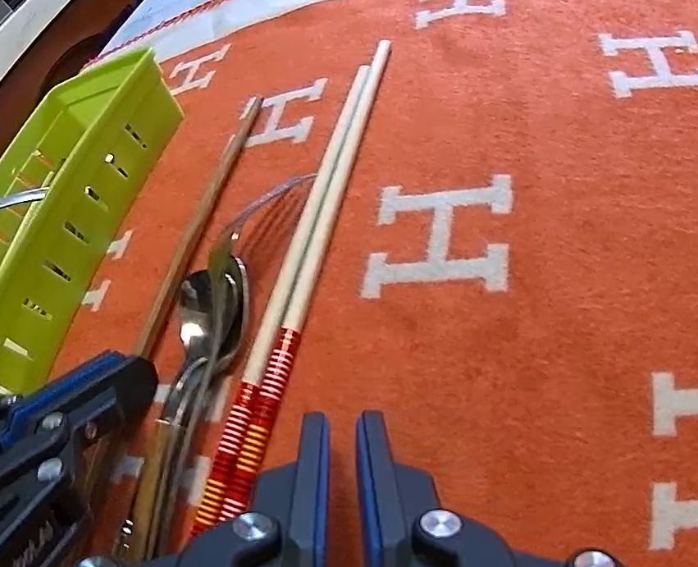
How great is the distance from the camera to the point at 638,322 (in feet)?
0.394

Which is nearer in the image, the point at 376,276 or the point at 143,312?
the point at 376,276

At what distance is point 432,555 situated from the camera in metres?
0.074

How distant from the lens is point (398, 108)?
0.652 ft

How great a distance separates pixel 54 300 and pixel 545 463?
0.211 m

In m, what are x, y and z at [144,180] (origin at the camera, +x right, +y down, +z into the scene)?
(-0.109, -0.056, 0.249)

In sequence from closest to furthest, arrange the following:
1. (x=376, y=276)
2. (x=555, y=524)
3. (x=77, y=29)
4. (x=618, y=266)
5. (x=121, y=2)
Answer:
1. (x=555, y=524)
2. (x=618, y=266)
3. (x=376, y=276)
4. (x=77, y=29)
5. (x=121, y=2)

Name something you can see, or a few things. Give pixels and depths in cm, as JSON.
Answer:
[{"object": "white counter", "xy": [19, 29], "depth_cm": 37.6}]

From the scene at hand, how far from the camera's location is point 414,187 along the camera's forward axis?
173 mm

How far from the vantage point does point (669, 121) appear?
145 mm

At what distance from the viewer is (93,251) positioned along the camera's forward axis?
224 millimetres

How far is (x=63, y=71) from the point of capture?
457 mm

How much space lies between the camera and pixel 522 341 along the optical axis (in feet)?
0.431

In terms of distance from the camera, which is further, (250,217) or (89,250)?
(89,250)

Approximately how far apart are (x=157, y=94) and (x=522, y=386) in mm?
232

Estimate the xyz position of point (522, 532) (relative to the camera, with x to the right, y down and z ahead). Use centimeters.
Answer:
(4.3, 6.0, 10.6)

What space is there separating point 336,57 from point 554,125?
12.3 centimetres

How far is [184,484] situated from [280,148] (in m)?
0.143
